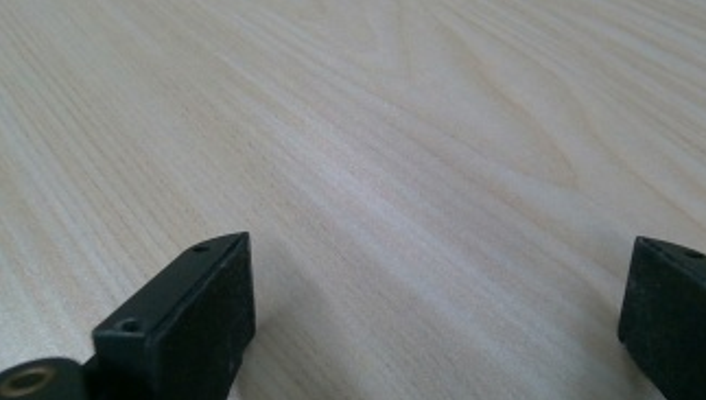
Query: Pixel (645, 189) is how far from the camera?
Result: 0.116 metres
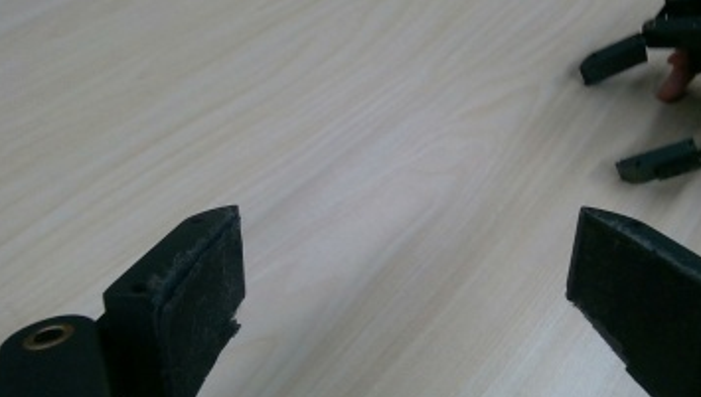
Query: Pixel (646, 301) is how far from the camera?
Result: 0.073 metres
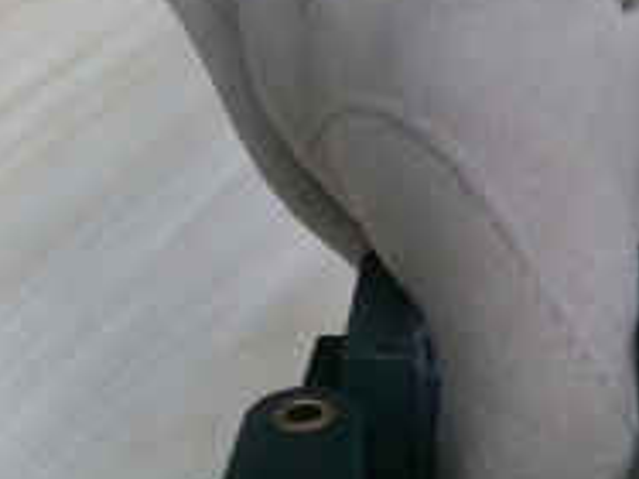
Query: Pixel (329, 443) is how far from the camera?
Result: 0.068 metres
